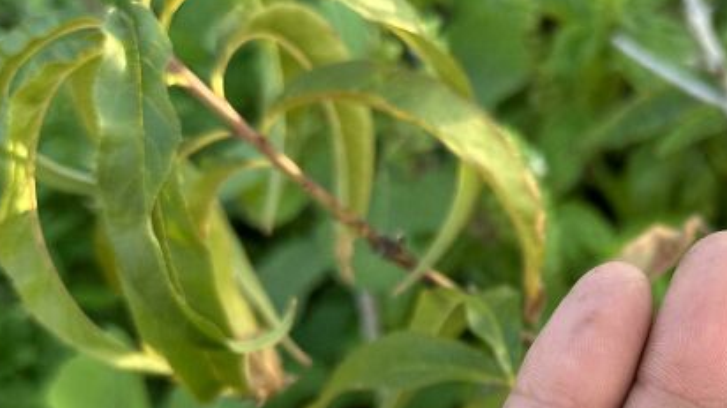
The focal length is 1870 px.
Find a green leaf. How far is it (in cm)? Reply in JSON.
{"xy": [143, 200], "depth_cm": 44.4}
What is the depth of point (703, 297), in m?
0.503
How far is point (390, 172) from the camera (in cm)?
64.6
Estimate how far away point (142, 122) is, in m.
0.444
